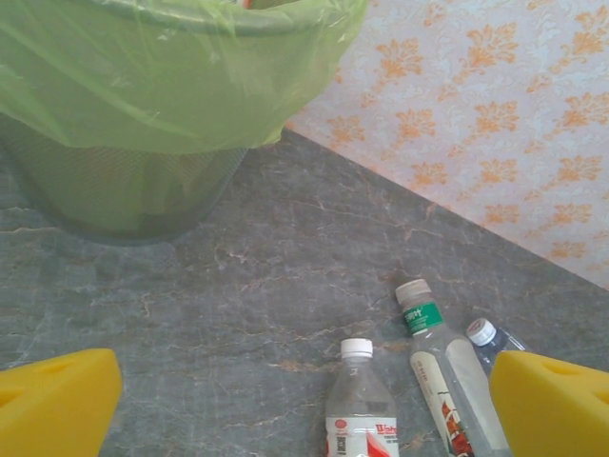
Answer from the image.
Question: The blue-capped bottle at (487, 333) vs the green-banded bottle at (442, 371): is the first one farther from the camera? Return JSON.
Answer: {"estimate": true}

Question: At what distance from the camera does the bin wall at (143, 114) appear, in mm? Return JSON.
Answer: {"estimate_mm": 183}

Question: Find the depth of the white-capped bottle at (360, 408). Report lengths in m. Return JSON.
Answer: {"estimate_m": 0.331}

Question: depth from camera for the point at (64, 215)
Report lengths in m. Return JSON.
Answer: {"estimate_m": 0.327}

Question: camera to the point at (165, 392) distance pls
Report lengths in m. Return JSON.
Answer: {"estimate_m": 0.329}

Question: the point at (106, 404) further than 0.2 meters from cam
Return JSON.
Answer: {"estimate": false}

